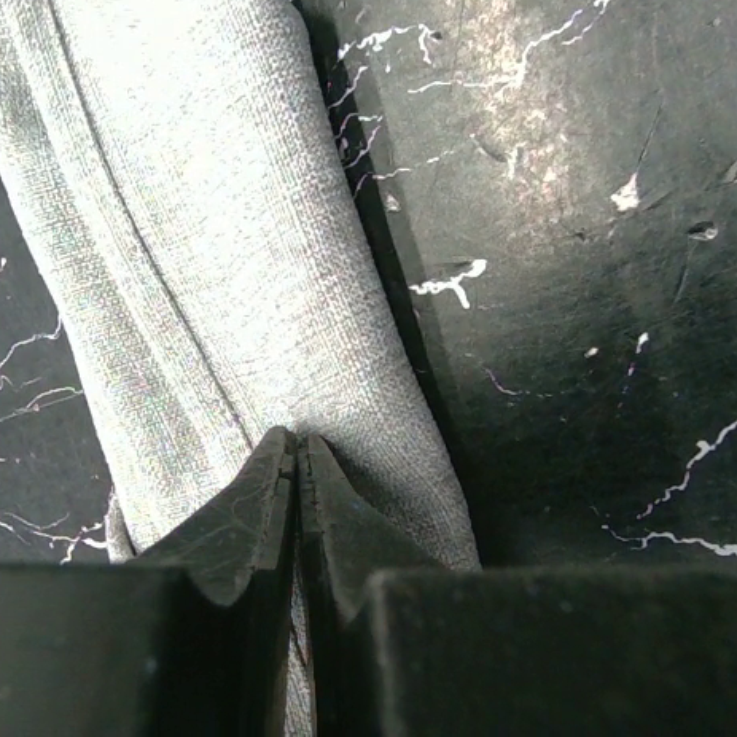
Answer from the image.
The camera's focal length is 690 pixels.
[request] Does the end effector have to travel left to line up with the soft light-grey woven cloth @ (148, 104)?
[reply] yes
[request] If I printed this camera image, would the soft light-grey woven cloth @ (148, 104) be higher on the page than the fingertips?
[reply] yes
